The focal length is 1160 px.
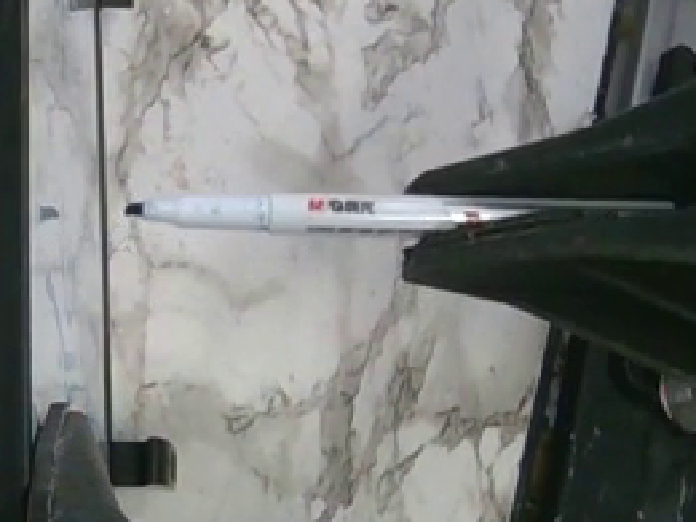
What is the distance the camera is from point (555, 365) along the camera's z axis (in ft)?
1.634

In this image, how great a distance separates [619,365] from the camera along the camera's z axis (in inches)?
20.28

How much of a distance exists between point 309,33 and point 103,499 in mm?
369

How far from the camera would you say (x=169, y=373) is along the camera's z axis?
1.209ft

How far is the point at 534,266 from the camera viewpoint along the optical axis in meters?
0.274

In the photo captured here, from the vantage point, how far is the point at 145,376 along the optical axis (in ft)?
1.187

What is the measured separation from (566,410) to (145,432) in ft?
0.652

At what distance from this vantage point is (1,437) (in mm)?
114

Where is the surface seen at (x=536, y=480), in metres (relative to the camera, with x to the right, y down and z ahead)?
(0.069, 0.084, 0.471)

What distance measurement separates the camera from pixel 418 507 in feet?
1.393

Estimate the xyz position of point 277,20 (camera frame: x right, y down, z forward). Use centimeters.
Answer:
(-2.9, -9.2, 44.9)

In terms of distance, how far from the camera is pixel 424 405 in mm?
441

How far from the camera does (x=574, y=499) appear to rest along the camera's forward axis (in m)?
0.478

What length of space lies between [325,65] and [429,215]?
0.645 feet

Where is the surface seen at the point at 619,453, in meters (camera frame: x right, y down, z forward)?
(0.105, 0.078, 0.502)

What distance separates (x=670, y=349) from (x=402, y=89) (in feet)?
0.716
